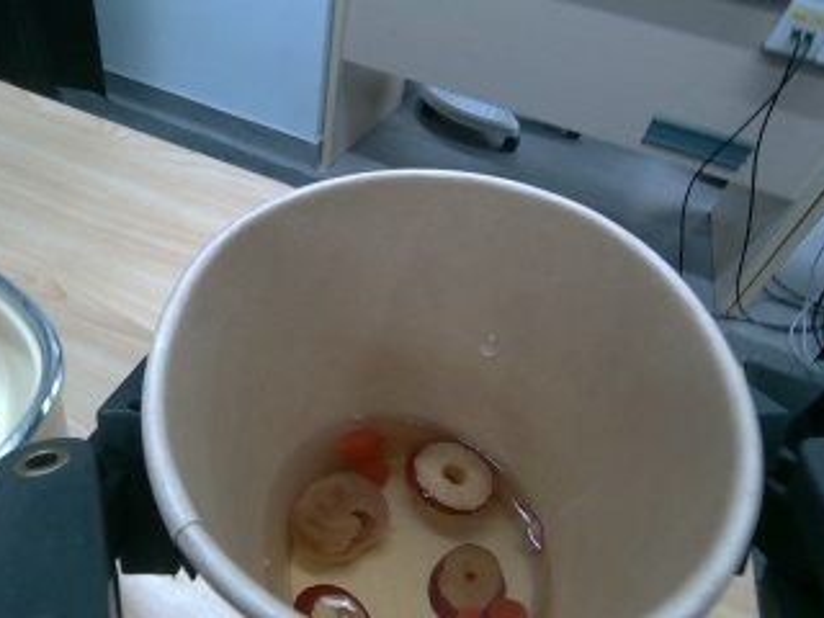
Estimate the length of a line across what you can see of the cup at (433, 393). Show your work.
Actual size ~ 7.5 cm
Edges: (142, 393), (748, 393)
Size in pixels = 748 - 142 = 606 px
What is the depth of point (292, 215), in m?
0.09
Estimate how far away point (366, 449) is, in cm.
13.6
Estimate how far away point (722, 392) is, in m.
0.07
